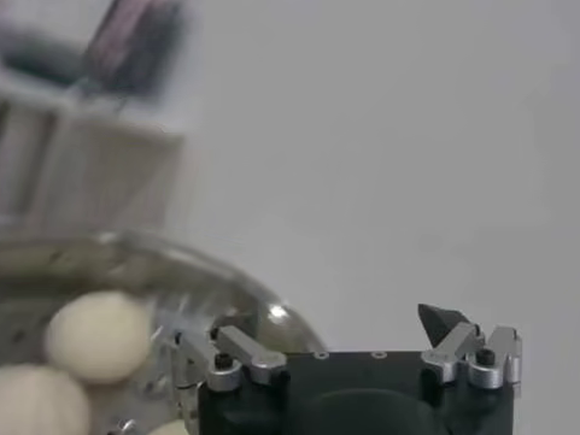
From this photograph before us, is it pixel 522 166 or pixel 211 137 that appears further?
pixel 211 137

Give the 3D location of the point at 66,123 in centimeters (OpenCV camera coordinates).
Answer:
(-63.4, -26.8, 118.6)

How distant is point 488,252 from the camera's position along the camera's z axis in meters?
0.440

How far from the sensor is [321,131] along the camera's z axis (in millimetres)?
633

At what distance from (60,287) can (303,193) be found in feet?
1.257

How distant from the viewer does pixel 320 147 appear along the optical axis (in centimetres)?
63.1

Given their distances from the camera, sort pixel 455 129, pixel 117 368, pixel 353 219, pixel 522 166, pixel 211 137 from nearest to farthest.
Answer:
1. pixel 117 368
2. pixel 522 166
3. pixel 455 129
4. pixel 353 219
5. pixel 211 137

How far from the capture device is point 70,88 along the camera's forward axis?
800mm

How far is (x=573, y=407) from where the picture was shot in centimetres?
36.5

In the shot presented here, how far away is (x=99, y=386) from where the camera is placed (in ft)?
0.979

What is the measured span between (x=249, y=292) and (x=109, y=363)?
13.1 centimetres

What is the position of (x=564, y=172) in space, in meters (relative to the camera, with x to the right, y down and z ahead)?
(0.293, -0.048, 0.398)

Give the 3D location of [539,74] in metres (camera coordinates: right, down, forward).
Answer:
(0.286, -0.164, 0.432)

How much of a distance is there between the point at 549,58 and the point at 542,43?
2.2 cm

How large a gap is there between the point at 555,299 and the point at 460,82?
28.3cm

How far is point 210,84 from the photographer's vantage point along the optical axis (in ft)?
2.803

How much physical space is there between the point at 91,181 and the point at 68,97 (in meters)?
0.484

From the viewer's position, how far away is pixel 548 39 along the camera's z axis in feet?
1.425

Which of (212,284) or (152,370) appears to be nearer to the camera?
(152,370)

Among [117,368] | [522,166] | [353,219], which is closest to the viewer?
[117,368]

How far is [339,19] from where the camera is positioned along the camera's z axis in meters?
0.637

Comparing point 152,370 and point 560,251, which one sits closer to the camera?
point 152,370

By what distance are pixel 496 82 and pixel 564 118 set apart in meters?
0.092
